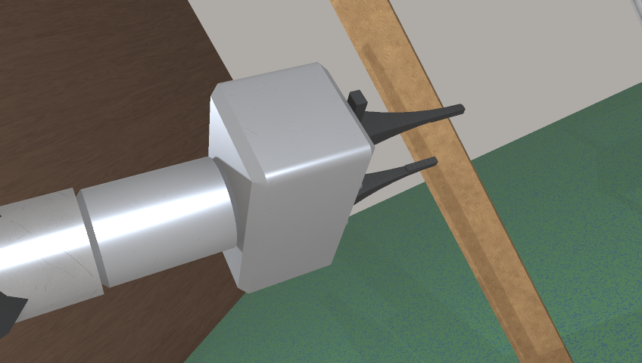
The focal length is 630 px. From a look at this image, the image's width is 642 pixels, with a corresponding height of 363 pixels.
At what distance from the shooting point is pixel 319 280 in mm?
3708

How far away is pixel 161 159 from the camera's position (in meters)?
4.066

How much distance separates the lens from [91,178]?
3540 mm

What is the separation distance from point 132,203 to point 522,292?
121.0 cm

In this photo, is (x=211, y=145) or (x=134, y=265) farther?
(x=211, y=145)

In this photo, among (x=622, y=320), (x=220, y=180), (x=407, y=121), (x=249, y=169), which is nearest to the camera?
(x=249, y=169)

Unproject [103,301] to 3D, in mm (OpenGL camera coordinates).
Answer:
(-1145, -631, -3309)

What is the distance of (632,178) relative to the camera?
2784 mm

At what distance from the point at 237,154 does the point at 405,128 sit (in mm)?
96

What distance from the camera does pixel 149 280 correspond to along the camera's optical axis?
3.617 m

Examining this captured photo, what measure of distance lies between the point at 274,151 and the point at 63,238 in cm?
9.4

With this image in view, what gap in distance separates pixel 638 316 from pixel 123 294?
2561mm

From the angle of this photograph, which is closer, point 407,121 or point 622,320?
point 407,121

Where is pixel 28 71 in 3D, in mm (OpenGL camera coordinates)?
(-1605, 604, -3451)

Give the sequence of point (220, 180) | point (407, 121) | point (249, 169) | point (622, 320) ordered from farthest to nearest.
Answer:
point (622, 320), point (407, 121), point (220, 180), point (249, 169)

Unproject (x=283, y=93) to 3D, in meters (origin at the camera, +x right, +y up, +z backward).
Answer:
(-0.017, 0.040, -0.282)

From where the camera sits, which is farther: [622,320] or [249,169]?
[622,320]

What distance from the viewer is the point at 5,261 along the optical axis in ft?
0.818

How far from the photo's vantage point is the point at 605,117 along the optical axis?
3.765 meters

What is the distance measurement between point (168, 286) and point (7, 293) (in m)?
3.601

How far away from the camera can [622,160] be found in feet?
9.933

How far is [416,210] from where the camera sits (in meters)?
3.989
